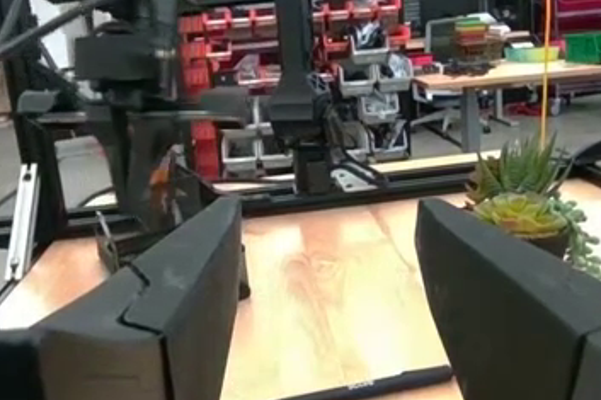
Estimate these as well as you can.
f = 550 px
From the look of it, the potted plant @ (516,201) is 479 mm from the camera.
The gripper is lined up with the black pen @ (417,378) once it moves 87 mm to the right and 240 mm down.
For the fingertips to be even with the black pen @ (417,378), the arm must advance 197 mm.
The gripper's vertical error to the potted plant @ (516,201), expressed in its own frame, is 174 mm down.
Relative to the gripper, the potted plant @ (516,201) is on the right.
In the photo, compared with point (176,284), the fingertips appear higher.
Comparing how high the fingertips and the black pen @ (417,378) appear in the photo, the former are higher.
